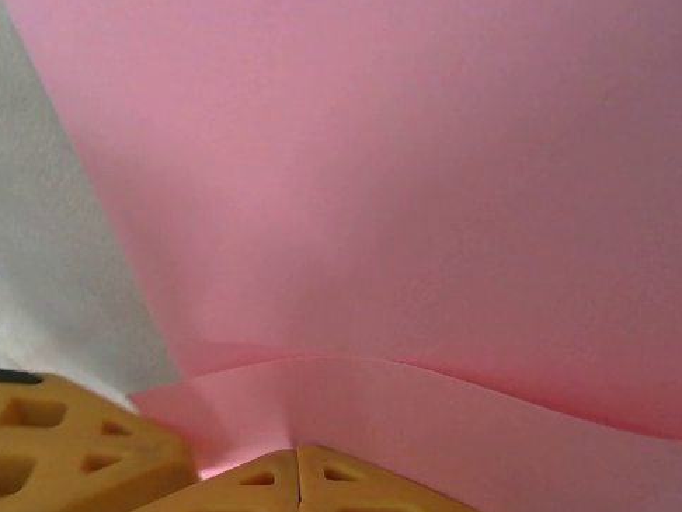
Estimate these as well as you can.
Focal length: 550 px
**Less than 1 inch from the camera: is that where the paper at (417, 152) is? Yes or no?**
No.

**Tell me the distance from the viewpoint to pixel (191, 6).**
2.5 inches.

**How far is pixel (87, 401) from where the picture was taken?**
3.7 inches.

